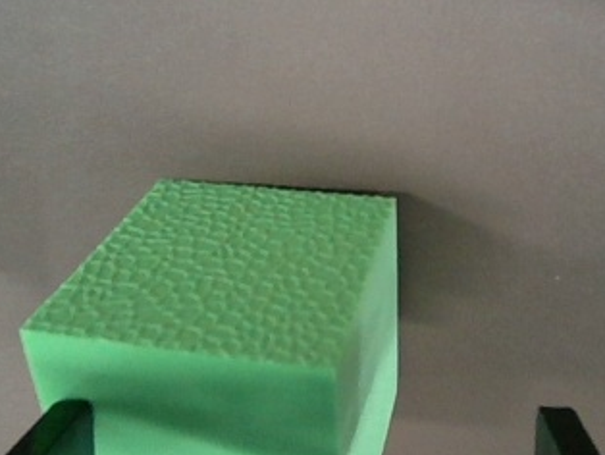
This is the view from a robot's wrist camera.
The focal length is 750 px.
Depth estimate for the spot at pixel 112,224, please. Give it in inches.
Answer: About 7.9 inches.
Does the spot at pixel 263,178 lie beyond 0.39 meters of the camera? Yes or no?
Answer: no
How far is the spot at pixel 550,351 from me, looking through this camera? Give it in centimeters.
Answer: Roughly 19.6 centimeters.
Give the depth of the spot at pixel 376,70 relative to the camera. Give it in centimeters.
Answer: 16.5 centimeters or so.
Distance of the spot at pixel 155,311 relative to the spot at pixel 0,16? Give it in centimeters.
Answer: That's roughly 8.4 centimeters.
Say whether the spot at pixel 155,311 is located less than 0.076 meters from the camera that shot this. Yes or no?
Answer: no
